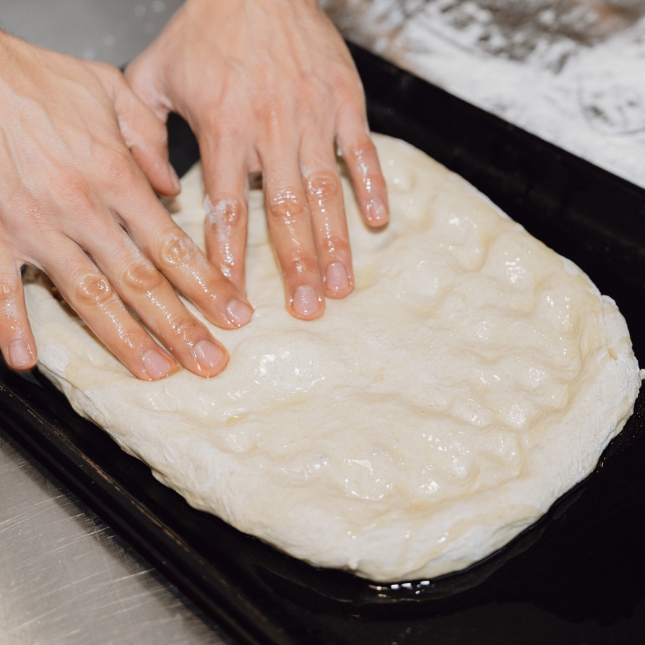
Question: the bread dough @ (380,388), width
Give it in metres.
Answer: 0.270 m

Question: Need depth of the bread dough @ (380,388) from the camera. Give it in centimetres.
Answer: 45.4 cm

